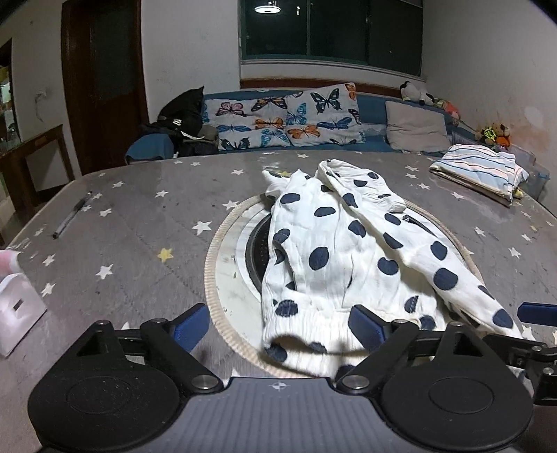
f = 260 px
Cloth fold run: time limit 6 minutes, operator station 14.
which one is more distant the surface at (424, 351) or the grey star-patterned table located at (139, 216) The grey star-patterned table located at (139, 216)
So which is further, the pen located at (71, 216) or the folded striped cloth located at (477, 171)? The folded striped cloth
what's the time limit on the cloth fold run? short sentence The time limit is 6 minutes.
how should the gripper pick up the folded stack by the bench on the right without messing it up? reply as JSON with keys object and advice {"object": "folded striped cloth", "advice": "grip all the layers together and lift slowly so it stays folded"}
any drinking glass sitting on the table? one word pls No
Judging from the image, how far is the pen located at (71, 216) from the grey star-patterned table located at (139, 216)? 16.1 cm
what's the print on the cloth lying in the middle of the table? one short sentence It has dark blue spots on a white background.
